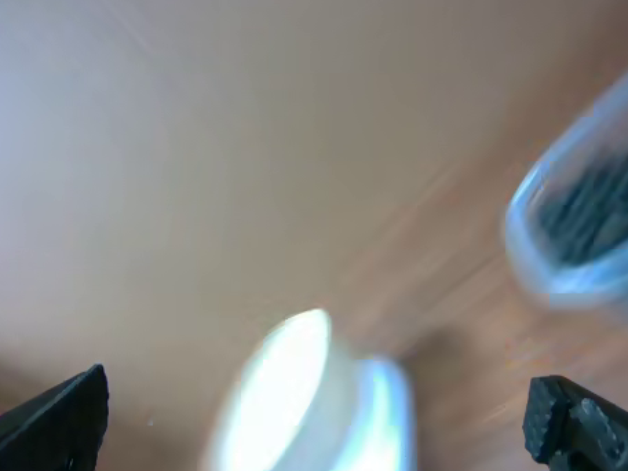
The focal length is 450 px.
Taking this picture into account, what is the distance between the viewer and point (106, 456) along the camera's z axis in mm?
1009

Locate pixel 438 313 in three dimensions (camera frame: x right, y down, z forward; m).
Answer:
(0.120, 0.075, 0.427)

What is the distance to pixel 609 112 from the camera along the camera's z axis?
0.26 m

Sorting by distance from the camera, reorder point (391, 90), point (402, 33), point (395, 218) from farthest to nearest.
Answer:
point (395, 218), point (391, 90), point (402, 33)

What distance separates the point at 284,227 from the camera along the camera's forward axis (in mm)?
696

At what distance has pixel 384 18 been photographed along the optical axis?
0.51 meters

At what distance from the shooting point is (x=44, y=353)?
0.94 m

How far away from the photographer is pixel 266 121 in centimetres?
60.4

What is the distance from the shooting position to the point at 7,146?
2.227ft

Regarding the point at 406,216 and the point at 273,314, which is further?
the point at 273,314

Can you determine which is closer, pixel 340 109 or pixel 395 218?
pixel 340 109

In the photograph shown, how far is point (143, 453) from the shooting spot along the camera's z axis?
1051mm

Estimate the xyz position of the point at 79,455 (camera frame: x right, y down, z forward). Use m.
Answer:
(-0.045, 0.042, 0.086)

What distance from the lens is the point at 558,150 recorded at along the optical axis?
27.7cm

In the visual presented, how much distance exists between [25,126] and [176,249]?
28.3 cm

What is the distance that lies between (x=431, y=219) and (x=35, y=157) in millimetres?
593

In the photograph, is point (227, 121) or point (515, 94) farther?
point (227, 121)

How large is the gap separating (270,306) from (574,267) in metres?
0.62

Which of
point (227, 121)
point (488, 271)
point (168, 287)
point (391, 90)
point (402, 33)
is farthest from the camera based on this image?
point (168, 287)

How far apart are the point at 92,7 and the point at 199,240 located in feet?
1.15

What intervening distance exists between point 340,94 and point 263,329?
455 millimetres

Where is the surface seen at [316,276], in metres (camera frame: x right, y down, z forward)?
(0.004, 0.067, 0.740)

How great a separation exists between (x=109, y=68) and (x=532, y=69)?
0.54m
